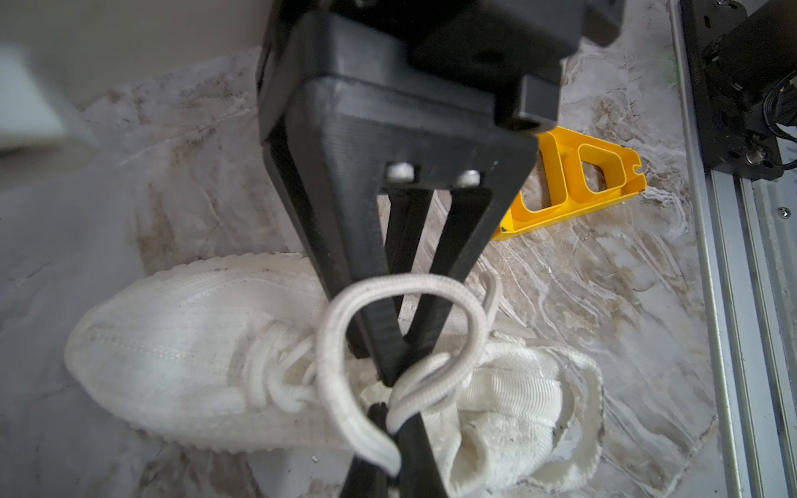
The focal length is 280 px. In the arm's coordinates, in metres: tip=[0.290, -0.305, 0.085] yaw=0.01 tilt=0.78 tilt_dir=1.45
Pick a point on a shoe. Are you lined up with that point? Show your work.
Shoe: pixel (192, 355)
Where the gripper would land, going straight down: (377, 390)
Offset right in the image ~ -0.080 m
Offset up in the image ~ 0.020 m
Image right, in the arm's axes = (cos(yaw), sin(yaw)) = (cos(0.01), sin(0.01)) = (1.000, 0.010)
Image up, in the arm's axes = (-sin(yaw), cos(yaw)) = (-0.010, 1.000)
Move = offset right * image right + offset up * image up = -0.080 * (1.000, 0.010) + 0.020 * (-0.010, 1.000) = (-0.080, 0.019) m
Goal = tip + move = (0.290, -0.305) + (-0.080, 0.019) = (0.210, -0.286) m
Length of the move = sqrt((-0.080)**2 + 0.019**2) = 0.082 m
Lined up (within 0.02 m)? 0.082 >= 0.02, so no
